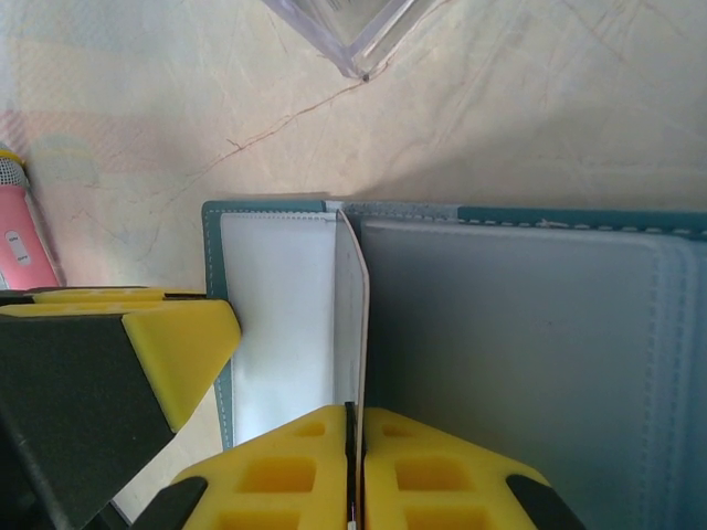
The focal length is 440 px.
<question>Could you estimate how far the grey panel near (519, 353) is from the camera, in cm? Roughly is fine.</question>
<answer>8 centimeters</answer>
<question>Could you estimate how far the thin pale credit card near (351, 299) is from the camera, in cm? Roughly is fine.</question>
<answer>11 centimeters</answer>
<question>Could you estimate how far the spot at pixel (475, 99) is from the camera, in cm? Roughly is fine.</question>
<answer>8 centimeters</answer>
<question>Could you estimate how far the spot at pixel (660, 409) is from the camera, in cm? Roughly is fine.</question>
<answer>7 centimeters</answer>
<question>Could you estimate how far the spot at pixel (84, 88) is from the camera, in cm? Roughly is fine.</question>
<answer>21 centimeters</answer>
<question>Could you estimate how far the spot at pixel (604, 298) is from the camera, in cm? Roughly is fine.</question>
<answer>7 centimeters</answer>
